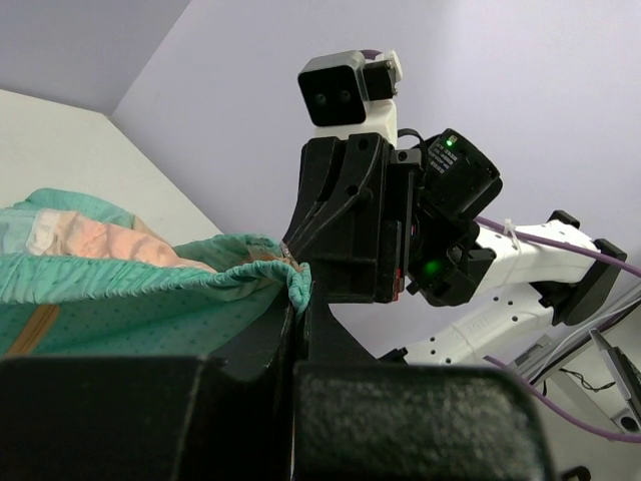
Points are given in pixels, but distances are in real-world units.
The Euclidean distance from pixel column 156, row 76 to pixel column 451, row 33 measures 58 centimetres.
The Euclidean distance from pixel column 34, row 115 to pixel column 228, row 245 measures 64 centimetres.
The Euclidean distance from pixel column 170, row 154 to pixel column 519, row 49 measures 70 centimetres.
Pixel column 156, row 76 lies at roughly 80 centimetres from the camera.
